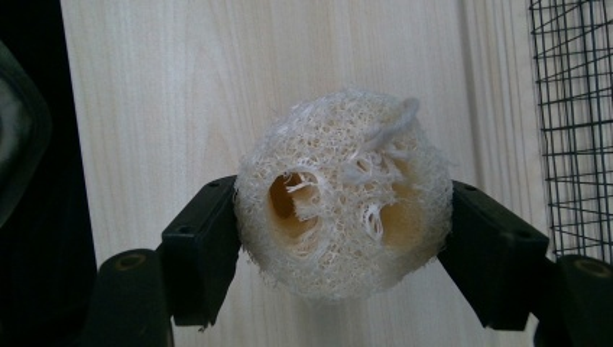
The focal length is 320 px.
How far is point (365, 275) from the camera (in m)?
0.083
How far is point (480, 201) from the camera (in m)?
0.081
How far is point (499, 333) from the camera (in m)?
0.172
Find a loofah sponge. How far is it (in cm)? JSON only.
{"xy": [343, 201], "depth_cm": 8.0}
